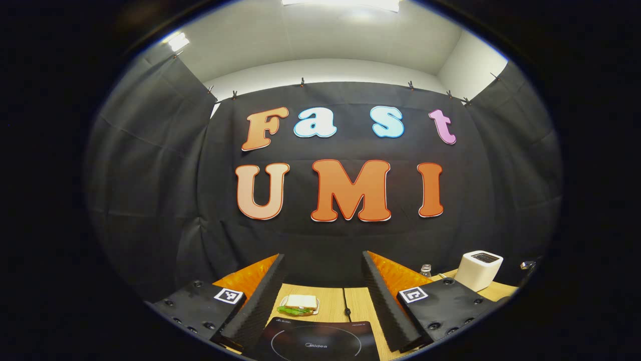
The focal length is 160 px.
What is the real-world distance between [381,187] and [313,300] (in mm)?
611

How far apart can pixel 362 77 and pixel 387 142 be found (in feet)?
4.516

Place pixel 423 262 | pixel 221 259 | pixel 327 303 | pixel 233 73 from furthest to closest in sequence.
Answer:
pixel 233 73 → pixel 221 259 → pixel 423 262 → pixel 327 303

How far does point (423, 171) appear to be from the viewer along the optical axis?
66.5 centimetres

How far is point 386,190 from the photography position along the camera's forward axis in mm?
682

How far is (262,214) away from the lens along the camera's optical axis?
75.4 cm

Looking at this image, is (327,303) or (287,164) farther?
(287,164)

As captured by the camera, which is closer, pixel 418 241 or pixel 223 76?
pixel 418 241

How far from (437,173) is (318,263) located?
0.781 meters

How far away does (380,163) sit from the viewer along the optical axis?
710 mm

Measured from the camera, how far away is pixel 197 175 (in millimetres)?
769

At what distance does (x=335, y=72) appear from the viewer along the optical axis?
1526 mm

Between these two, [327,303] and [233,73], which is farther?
[233,73]

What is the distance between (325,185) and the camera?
733 mm

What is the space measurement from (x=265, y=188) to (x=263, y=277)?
72.7cm

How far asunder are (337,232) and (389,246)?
0.262 meters

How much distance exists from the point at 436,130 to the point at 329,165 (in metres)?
0.688

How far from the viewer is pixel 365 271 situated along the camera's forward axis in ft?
0.378

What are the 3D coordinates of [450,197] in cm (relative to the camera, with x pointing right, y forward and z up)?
(67.1, 61.0, -9.1)

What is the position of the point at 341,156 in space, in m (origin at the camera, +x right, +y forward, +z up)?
(0.103, 0.751, 0.138)

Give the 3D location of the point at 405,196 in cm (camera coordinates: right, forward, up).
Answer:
(39.9, 66.2, -7.5)

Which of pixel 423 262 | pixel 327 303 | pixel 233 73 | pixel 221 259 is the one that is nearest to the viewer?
pixel 327 303

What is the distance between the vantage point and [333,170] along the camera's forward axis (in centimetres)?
74.2
